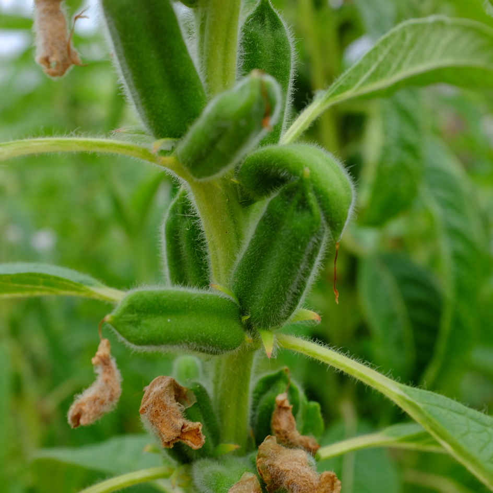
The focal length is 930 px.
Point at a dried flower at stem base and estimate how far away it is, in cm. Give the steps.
Location: (97, 390)
Edges: (83, 425), (109, 342)
Apparent span = √((109 - 83)² + (425 - 342)²) = 87 px
Actual span ≈ 1.4 cm
Depth = focal length · actual span / apparent span = 930 · 1.4 / 87 = 15.0 cm
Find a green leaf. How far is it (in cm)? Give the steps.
Location: (392, 159)
Edges: (378, 225), (407, 90)
Apparent span = √((407 - 378)² + (225 - 90)²) = 138 px
Actual span ≈ 3.9 cm
Depth = focal length · actual span / apparent span = 930 · 3.9 / 138 = 26.3 cm
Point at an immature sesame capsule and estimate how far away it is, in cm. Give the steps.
Location: (280, 256)
Edges: (255, 327), (308, 174)
Apparent span = √((308 - 255)² + (327 - 174)²) = 162 px
Actual span ≈ 2.5 cm
Depth = focal length · actual span / apparent span = 930 · 2.5 / 162 = 14.4 cm
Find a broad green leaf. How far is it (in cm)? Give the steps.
Location: (455, 260)
Edges: (442, 143), (455, 387)
Apparent span = √((455 - 442)² + (387 - 143)²) = 244 px
Actual span ≈ 7.1 cm
Depth = focal length · actual span / apparent span = 930 · 7.1 / 244 = 27.1 cm
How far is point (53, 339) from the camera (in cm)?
33.4
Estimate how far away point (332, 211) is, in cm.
13.9
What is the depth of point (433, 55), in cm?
19.2
